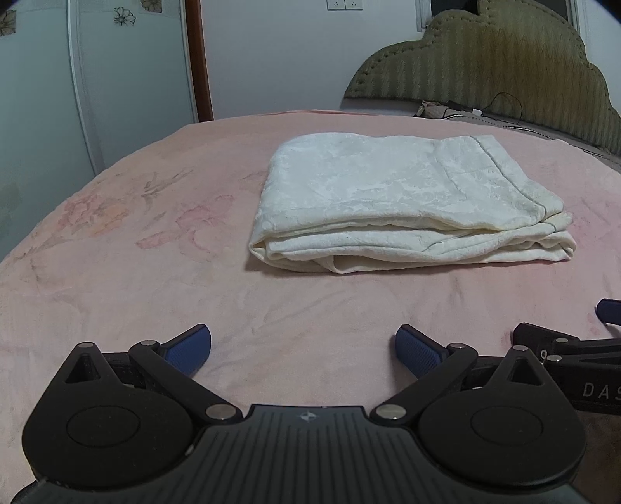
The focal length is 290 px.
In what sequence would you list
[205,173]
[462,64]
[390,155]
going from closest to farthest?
[390,155]
[205,173]
[462,64]

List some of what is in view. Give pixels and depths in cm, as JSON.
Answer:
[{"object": "pink floral plush bedspread", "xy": [117, 271], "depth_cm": 19.7}]

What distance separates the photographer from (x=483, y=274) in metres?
0.177

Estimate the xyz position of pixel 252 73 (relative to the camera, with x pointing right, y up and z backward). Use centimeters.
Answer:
(-27.9, 97.6, -126.9)

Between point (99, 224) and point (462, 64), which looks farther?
point (462, 64)

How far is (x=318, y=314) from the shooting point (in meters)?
0.162

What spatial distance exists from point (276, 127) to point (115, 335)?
0.485 metres

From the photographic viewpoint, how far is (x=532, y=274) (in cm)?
17.3

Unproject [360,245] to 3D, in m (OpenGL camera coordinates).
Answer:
(0.033, 0.009, -0.174)

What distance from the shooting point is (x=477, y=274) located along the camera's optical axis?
0.177 metres

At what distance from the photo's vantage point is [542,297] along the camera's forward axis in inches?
6.06

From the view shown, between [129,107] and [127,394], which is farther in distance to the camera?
[129,107]

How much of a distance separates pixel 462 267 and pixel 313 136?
0.222 metres

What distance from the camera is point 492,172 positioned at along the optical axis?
24.9 centimetres

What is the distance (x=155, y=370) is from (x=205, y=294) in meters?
0.103

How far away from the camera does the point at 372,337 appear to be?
14.7 centimetres

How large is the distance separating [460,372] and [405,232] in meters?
0.116

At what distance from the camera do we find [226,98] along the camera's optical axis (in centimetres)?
136.7
